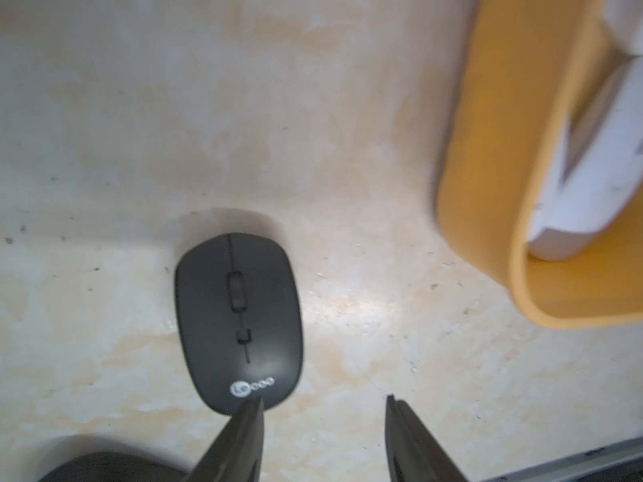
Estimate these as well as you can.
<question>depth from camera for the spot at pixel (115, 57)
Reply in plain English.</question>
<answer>Looks like 4.0 inches.</answer>
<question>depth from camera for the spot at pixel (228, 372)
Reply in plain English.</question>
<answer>Looks like 4.9 inches.</answer>
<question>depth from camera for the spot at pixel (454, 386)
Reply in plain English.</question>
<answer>Looks like 8.5 inches.</answer>
